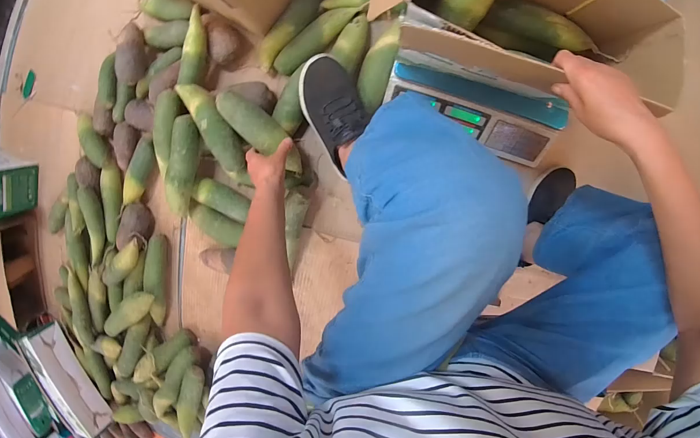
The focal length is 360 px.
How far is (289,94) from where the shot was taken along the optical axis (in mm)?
615

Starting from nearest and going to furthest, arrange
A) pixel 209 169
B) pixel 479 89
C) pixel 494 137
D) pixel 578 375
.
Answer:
pixel 578 375, pixel 479 89, pixel 494 137, pixel 209 169

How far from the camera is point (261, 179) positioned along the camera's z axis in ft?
1.712

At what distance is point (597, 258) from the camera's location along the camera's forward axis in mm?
368

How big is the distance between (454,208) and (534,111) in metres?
0.441

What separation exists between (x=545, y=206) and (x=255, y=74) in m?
0.646

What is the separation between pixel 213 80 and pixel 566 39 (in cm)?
69.6

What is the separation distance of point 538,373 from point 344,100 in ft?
1.666

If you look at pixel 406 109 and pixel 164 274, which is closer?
pixel 406 109

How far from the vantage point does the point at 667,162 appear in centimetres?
21.3

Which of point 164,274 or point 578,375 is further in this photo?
point 164,274

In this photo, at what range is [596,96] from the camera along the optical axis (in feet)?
0.824

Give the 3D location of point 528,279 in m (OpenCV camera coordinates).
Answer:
(0.387, 0.143, 0.710)

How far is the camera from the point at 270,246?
0.422m

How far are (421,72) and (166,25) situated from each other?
1.892 feet

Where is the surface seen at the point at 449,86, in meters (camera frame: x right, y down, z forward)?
(0.165, -0.223, 0.552)

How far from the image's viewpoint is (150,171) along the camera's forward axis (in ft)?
2.338

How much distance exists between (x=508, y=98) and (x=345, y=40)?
31.7 cm

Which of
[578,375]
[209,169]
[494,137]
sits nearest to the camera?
[578,375]

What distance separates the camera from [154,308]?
0.768m

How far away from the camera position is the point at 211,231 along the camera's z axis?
2.300ft

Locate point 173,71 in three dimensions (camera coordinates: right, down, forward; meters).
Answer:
(-0.389, -0.297, 0.646)

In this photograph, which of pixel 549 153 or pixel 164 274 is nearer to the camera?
pixel 549 153
